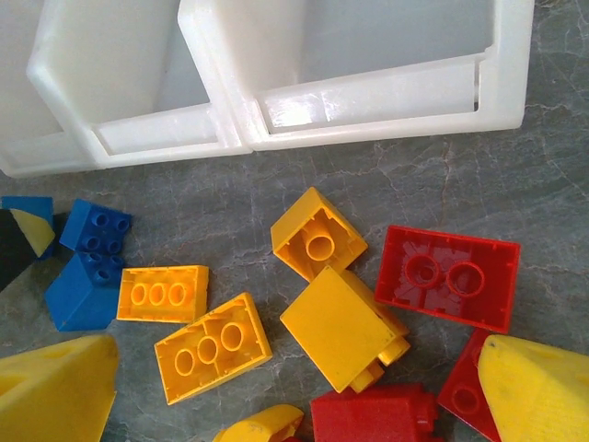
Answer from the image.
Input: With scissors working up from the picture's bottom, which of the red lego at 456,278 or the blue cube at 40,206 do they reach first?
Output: the red lego
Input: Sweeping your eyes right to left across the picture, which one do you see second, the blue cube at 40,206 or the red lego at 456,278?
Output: the blue cube
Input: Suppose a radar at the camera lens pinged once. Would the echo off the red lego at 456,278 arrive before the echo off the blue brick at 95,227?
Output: yes
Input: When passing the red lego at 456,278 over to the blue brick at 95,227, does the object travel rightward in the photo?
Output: no
